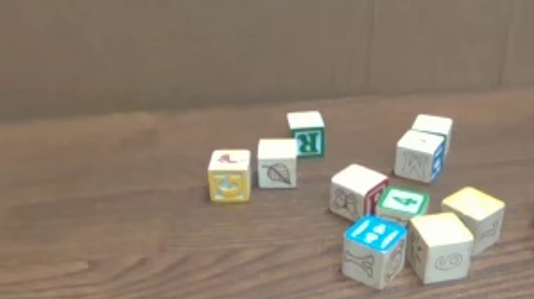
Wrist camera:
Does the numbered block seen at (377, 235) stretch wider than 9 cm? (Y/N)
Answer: N
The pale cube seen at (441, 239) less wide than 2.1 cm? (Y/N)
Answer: N
